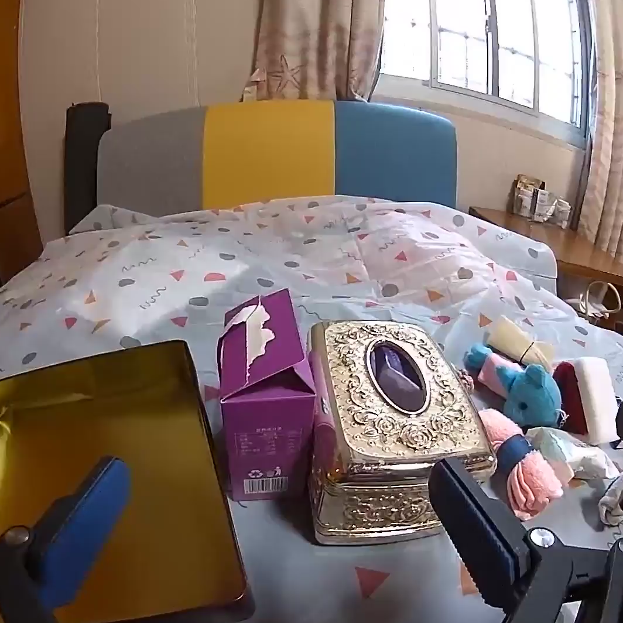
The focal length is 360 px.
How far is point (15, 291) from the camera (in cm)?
67.0
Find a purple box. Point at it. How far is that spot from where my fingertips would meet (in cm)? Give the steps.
Where the fingertips would meet: at (277, 445), depth: about 13.1 cm
Purple box: at (266, 396), depth: about 21.6 cm
Ahead = object depth - fingertip depth = 21.6 - 13.1 = 8.5 cm
Right of the fingertips: about -0.6 cm
Down from the fingertips: about -0.8 cm
Distance = sqrt(ahead^2 + right^2 + down^2) = sqrt(8.5^2 + (-0.6)^2 + (-0.8)^2) = 8.6 cm
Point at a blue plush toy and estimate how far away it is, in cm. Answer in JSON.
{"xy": [530, 391], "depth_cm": 31.1}
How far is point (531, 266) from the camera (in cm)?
70.8
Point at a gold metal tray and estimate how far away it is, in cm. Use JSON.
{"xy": [32, 433], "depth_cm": 32.6}
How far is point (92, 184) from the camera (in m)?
1.020
